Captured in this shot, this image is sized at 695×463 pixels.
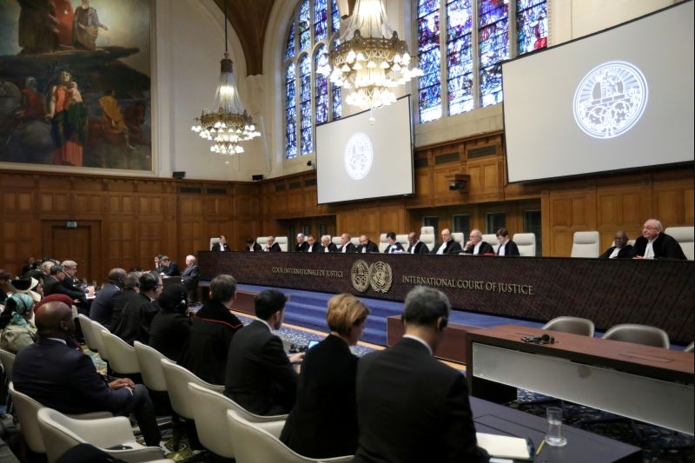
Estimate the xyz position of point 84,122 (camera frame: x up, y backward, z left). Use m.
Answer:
(2.96, -14.22, 7.17)

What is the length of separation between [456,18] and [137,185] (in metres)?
9.80

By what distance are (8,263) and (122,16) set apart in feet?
24.4

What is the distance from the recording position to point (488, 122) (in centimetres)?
1018

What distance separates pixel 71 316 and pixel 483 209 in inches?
355

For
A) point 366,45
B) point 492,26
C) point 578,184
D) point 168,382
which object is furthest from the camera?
point 492,26

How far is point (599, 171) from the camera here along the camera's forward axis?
8062 millimetres

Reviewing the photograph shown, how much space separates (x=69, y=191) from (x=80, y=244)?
147 cm

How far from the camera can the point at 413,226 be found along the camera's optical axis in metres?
11.9

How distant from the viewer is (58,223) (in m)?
14.0

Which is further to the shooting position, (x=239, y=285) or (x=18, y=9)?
(x=18, y=9)

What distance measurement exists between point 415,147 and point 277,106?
654cm

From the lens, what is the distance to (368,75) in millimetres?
6996

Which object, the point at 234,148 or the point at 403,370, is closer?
the point at 403,370

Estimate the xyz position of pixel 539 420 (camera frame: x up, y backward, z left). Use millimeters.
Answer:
(-832, -2301, -846)

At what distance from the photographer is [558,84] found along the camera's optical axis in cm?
851

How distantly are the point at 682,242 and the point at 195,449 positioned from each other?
5.90m

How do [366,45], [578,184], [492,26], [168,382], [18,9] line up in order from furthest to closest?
1. [18,9]
2. [492,26]
3. [578,184]
4. [366,45]
5. [168,382]

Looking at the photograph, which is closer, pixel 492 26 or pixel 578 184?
pixel 578 184

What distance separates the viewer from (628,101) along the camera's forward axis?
7605 millimetres

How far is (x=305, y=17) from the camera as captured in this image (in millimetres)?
15477

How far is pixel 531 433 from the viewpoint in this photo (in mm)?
2133

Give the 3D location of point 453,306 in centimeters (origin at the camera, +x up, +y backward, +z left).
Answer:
(-99, -689, -139)
